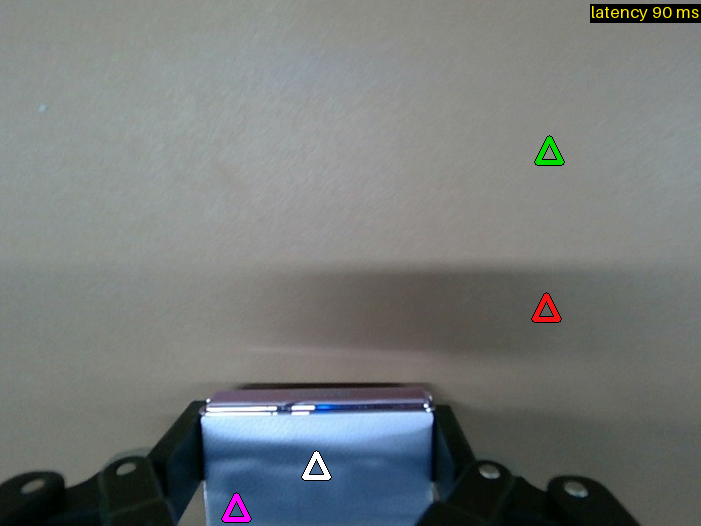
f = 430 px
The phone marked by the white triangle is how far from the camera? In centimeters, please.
13.5
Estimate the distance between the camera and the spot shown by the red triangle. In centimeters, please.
14.8
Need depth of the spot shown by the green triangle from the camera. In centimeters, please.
14.4
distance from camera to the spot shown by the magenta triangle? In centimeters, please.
13.6
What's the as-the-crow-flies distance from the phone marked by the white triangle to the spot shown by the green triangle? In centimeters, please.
13.0
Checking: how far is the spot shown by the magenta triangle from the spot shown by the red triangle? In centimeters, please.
12.4
